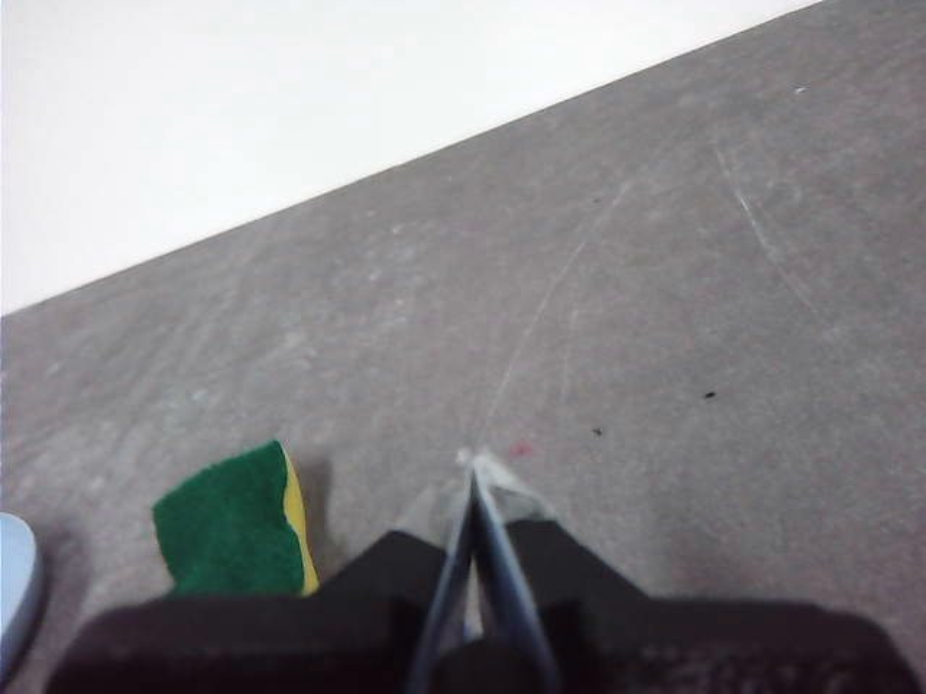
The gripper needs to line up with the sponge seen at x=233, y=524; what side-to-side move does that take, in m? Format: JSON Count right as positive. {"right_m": -0.106}
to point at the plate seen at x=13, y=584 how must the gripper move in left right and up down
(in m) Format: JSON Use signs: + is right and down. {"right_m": -0.241, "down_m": 0.168}
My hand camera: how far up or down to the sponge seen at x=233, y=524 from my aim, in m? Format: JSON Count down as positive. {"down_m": 0.106}
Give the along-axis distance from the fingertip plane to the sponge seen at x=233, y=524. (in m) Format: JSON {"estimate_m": 0.125}
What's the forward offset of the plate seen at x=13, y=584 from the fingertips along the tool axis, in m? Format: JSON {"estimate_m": 0.157}
